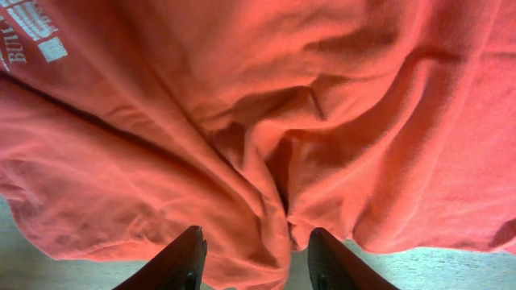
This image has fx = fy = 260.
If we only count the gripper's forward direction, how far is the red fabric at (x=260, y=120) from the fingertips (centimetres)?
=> 7.7cm.
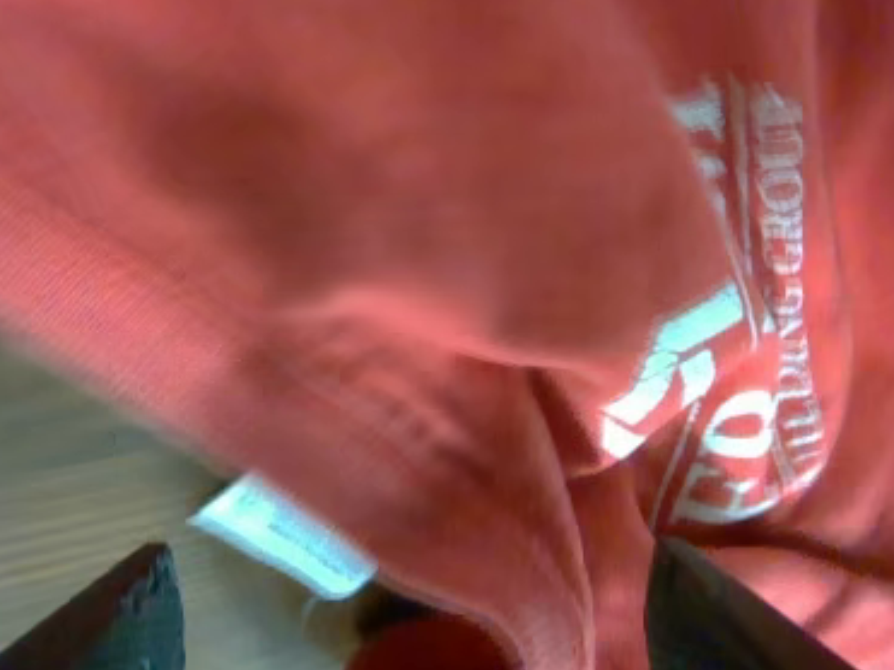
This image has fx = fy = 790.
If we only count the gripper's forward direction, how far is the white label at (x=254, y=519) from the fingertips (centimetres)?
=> 3.3cm.
